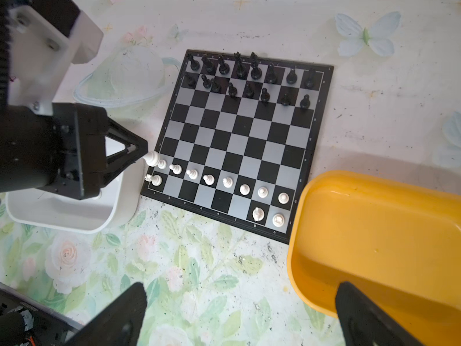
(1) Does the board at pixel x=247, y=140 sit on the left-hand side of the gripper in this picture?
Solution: No
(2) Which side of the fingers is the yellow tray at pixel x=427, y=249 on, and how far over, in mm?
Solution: 262 mm right
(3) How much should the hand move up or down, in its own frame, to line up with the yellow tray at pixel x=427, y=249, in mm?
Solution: 114 mm down
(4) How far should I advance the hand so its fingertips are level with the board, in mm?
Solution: 269 mm
